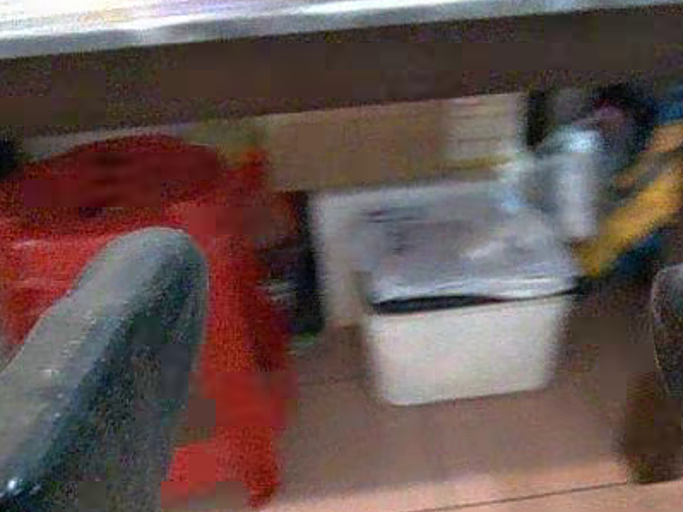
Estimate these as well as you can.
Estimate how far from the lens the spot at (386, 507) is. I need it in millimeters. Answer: About 999 mm
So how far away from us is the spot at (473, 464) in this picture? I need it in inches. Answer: About 41.0 in
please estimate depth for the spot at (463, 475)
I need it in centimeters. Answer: About 103.0 cm
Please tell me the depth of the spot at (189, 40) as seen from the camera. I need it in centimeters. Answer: About 55.6 cm
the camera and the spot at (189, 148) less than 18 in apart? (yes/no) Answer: No
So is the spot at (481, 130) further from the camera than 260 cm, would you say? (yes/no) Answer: No
